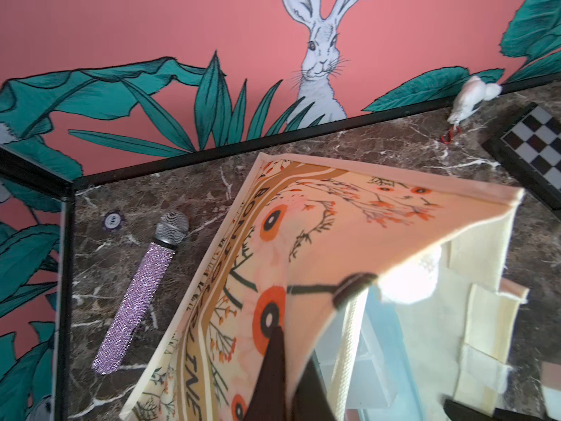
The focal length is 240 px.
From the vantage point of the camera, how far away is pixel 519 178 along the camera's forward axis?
1.463ft

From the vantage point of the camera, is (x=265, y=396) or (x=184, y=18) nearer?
(x=265, y=396)

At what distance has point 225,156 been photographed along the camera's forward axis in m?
0.507

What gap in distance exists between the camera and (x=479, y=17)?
0.376 metres

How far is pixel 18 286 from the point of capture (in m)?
0.398

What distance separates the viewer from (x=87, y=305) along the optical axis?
1.353ft

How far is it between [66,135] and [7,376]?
346 mm

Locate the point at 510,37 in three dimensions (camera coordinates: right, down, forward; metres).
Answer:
(0.442, -0.311, 0.429)

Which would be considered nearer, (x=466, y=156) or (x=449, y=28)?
(x=449, y=28)

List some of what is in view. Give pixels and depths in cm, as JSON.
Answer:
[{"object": "poker chip", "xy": [113, 220], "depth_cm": 45.2}, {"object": "purple glitter microphone", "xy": [131, 302], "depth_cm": 37.8}]

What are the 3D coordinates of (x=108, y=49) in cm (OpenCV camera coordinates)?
(-21.4, -18.8, 29.6)

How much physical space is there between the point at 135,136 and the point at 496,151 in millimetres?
697

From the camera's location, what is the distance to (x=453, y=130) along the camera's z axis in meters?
0.486

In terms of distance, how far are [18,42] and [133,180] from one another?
24.0cm

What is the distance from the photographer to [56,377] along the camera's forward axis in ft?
1.394

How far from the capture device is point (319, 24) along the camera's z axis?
0.329m

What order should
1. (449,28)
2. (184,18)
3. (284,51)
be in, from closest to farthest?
(184,18), (284,51), (449,28)

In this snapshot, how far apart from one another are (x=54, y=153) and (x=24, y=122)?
0.258 ft
